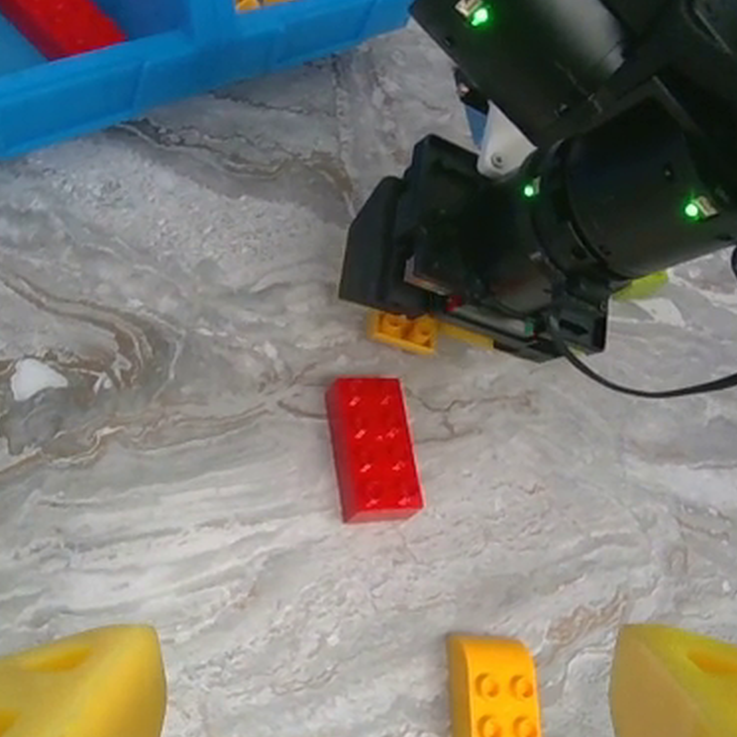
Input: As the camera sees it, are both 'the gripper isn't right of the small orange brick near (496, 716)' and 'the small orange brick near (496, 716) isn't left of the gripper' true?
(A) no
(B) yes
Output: B
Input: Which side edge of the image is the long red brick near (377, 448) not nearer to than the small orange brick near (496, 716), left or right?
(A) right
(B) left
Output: A
